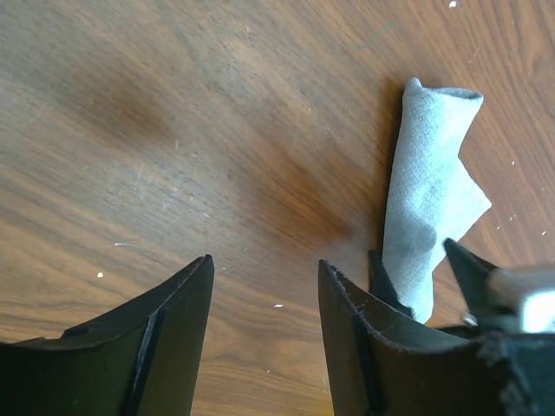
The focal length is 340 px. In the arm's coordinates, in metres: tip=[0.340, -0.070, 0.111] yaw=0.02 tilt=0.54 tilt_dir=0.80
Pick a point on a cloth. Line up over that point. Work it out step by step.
Cloth: at (436, 201)
Where the gripper would land: (212, 185)
Offset right in the picture ≈ 0.179 m
Offset up in the picture ≈ -0.031 m
Picture right, in the arm's axes = (cos(yaw), sin(yaw)) = (cos(0.02), sin(0.02)) = (1.000, 0.020)
Picture up, in the arm's axes = (-sin(yaw), cos(yaw)) = (-0.020, 1.000)
Move = offset right · picture right + offset up · picture up = 0.179 · (1.000, 0.020) + (-0.031) · (-0.020, 1.000) = (0.180, -0.027) m
New position = tip + move = (0.340, -0.070) + (0.180, -0.027) = (0.520, -0.097) m
Length of the move = √(0.180² + (-0.027)²) = 0.182 m
Lined up before moving (within 0.02 m)? 0.182 ≥ 0.02, so no
